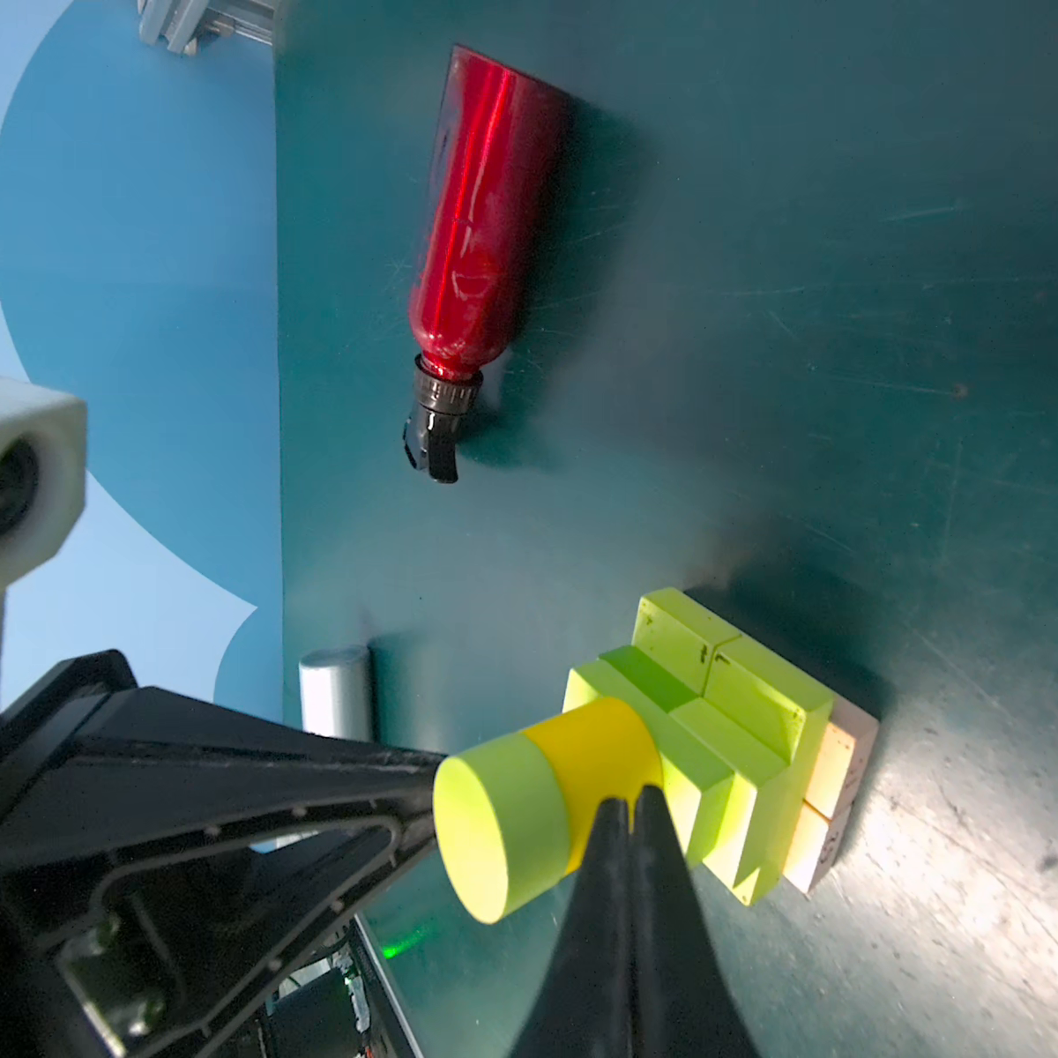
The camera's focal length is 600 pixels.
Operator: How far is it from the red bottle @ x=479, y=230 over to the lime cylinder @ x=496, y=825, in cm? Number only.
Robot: 19
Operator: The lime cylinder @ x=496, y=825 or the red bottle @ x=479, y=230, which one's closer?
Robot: lime cylinder
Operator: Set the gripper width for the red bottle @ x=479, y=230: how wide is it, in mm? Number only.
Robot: 41
